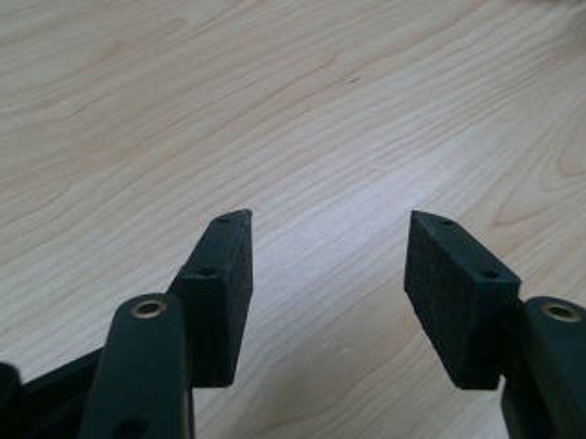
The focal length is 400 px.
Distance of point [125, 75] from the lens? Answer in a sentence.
I'd estimate 22.6 cm.
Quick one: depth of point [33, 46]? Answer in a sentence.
Its depth is about 24.3 cm.
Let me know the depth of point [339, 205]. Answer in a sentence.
The camera is 17.4 cm from point [339, 205].
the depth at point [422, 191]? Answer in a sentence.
It's 17.8 cm away.
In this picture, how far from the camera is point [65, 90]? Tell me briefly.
Roughly 21.9 cm from the viewpoint.
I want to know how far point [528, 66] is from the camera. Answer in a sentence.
The camera is 22.5 cm from point [528, 66].
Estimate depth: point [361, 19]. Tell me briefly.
25.3 cm from the camera.
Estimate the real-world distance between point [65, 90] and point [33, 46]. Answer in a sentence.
It comes to 5.3 cm.
